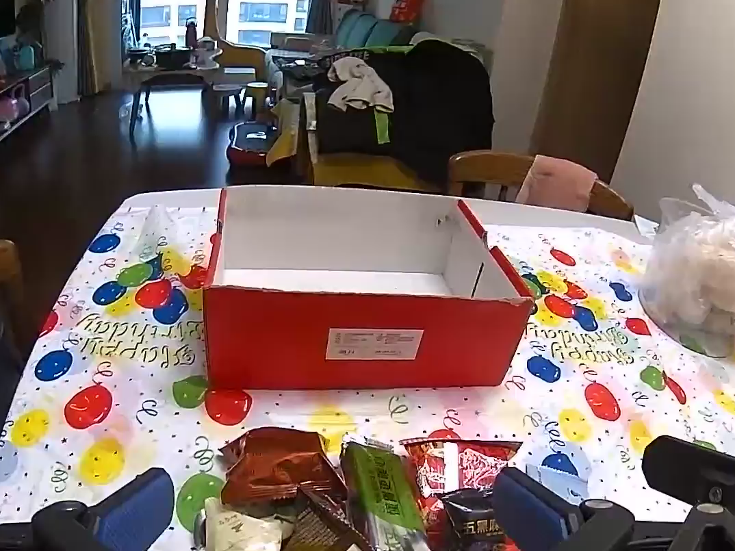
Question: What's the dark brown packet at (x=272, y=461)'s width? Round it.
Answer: Approximately 7 cm

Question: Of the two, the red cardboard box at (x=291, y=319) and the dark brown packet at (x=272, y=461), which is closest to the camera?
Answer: The dark brown packet

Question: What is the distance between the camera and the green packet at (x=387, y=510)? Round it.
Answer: Approximately 34 cm

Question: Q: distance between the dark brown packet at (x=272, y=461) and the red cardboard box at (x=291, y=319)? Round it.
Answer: Approximately 12 cm

